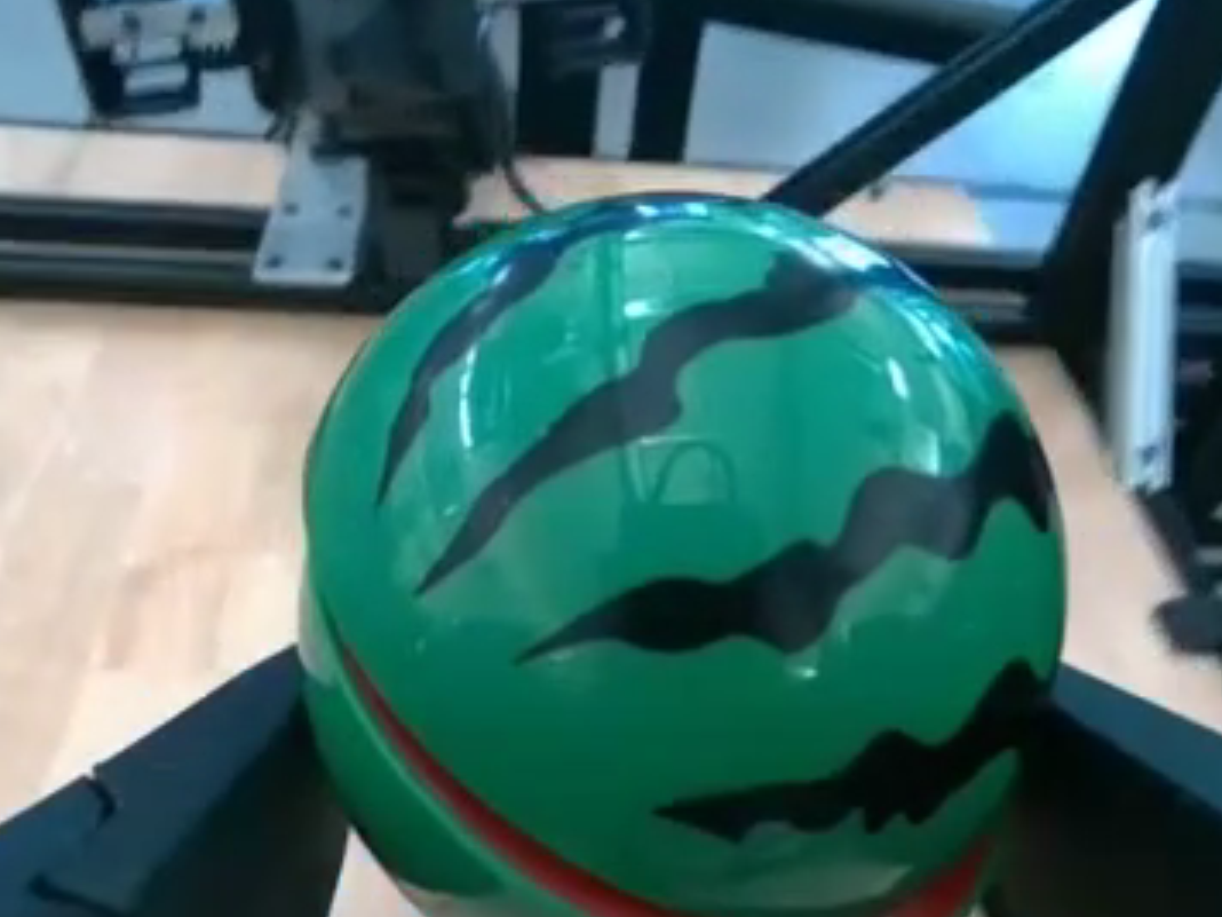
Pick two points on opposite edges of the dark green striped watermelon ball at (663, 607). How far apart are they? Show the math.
Actual span ~ 5.6 cm
Edge pixels: (303, 607), (1062, 607)
Apparent span = 1062 - 303 = 759 px
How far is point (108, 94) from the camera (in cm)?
36.8
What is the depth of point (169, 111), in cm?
37.3
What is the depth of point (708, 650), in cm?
7.1
